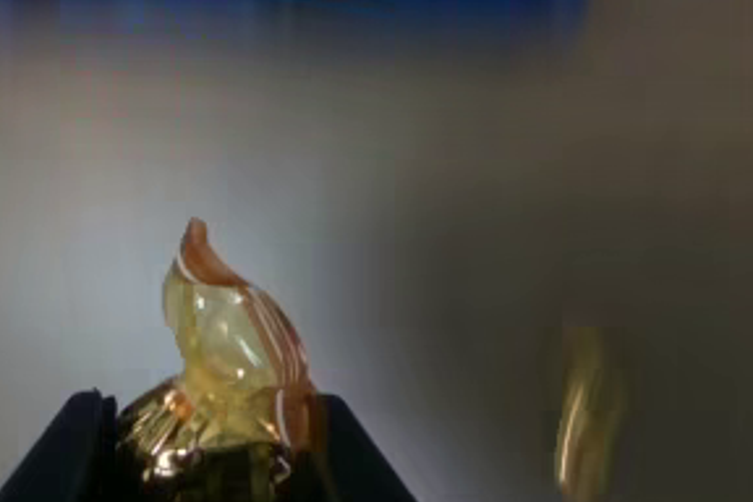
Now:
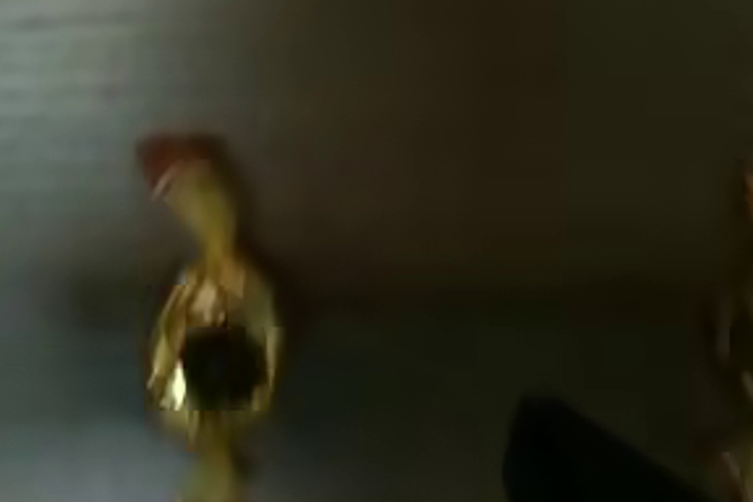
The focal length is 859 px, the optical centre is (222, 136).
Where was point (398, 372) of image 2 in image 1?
[661, 463]
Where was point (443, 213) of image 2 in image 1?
[675, 387]
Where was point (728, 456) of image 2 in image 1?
out of view
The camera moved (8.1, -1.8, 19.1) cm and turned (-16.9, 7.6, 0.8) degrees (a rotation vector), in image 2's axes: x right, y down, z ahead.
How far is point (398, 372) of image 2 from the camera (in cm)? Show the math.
Same point in image 1: (661, 463)
Lens distortion: small
Without the rotation = (661, 463) rotated by (16.9, -7.6, -0.8) degrees = (506, 181)
Parallax in y = 181 - 372 = -191 px
Pixels from centre = 181 - 136 = 45 px
Depth = (focal length · move down - pixels from centre · move ahead) / parallax = (859 · (-1.8) - 45 · 19.1) / (-191) = (-1546.2 - 859.5) / (-191) = -2405.7 / (-191) = 12.6 cm
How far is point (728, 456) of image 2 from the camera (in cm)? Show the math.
Same point in image 1: out of view, so can't triangulate
Depth by eye ≈ 12.9 cm
